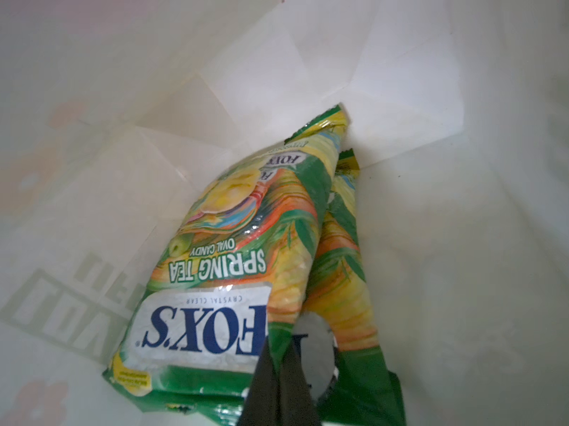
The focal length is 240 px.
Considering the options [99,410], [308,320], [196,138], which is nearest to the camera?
[308,320]

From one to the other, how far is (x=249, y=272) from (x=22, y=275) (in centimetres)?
11.0

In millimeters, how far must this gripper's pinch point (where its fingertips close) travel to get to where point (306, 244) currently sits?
40

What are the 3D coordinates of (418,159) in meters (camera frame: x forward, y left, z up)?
(0.155, -0.085, 0.032)

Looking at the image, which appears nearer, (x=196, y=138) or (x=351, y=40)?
(x=351, y=40)

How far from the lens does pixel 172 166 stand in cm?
20.2

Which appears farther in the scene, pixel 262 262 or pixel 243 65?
pixel 243 65

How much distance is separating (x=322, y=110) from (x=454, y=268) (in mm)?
119

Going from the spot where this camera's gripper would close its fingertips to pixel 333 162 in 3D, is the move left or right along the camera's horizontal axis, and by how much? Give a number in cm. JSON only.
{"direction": "right", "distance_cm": 3.1}

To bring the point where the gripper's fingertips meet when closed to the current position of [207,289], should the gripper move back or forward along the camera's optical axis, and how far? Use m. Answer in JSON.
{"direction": "forward", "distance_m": 0.023}

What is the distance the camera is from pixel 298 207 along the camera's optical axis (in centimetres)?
11.2

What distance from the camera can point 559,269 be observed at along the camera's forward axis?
11.6 centimetres

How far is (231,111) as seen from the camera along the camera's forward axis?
0.167 metres

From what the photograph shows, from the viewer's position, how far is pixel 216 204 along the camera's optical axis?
147 millimetres

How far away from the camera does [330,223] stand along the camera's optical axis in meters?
0.133

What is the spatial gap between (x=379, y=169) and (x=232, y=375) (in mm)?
143

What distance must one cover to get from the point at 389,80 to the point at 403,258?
0.327 ft

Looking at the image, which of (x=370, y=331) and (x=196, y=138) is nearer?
(x=370, y=331)

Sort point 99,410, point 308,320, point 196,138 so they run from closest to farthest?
point 308,320
point 99,410
point 196,138

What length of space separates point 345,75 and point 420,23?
0.041 meters

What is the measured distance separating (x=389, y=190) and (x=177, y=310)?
0.144 metres

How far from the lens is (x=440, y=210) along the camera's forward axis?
0.144m

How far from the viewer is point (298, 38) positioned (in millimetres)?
132

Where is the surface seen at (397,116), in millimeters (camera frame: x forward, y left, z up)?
(155, -72, 58)

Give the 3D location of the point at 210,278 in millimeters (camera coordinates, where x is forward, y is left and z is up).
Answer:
(120, 38, -31)

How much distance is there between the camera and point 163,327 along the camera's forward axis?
12.2 cm

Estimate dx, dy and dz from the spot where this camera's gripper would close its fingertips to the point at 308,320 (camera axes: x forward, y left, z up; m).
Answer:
(0.006, -0.012, 0.008)
